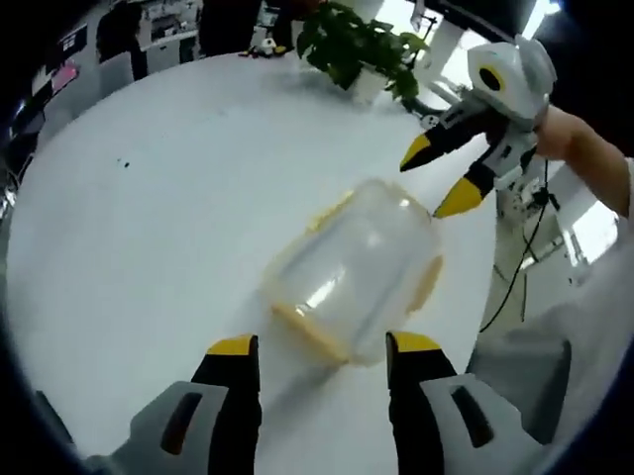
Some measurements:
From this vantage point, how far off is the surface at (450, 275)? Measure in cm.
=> 28.1 cm.
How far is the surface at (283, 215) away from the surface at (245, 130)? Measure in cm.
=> 19.4 cm.
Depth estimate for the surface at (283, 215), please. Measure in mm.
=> 251 mm.
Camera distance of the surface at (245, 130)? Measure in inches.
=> 12.4 in.
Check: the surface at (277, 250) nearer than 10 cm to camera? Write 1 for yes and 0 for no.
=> 0
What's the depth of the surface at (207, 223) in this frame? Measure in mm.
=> 217 mm.
